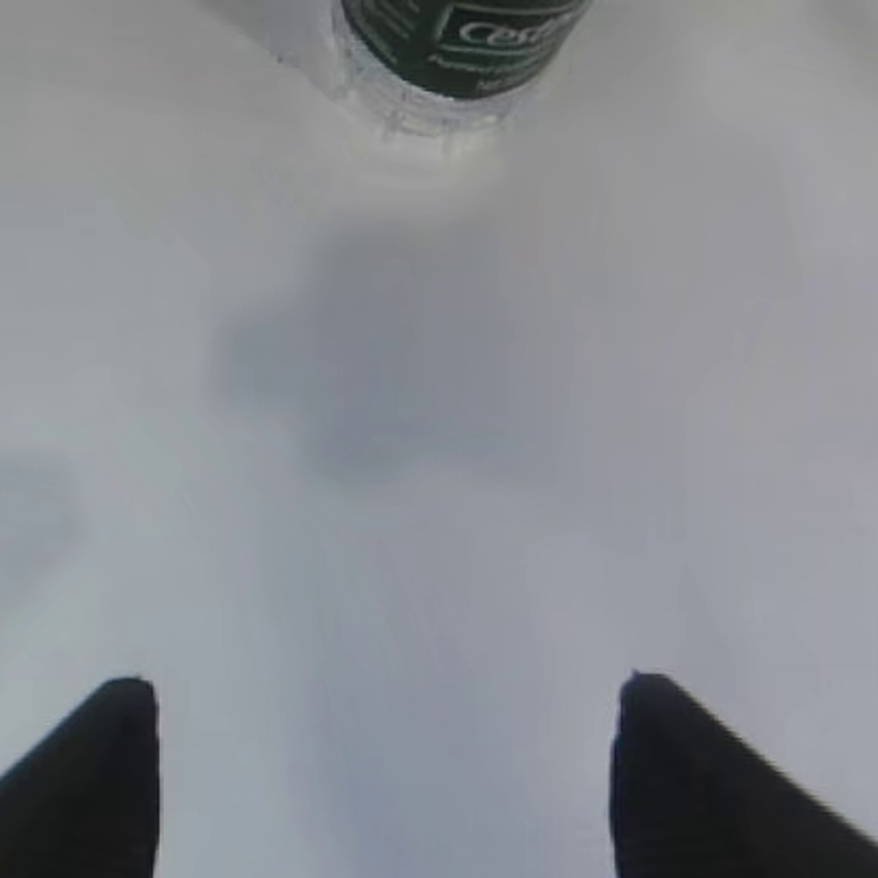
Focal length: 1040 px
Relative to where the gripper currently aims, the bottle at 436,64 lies 11 mm to the right and 74 mm up.
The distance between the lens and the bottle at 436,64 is 211 mm.
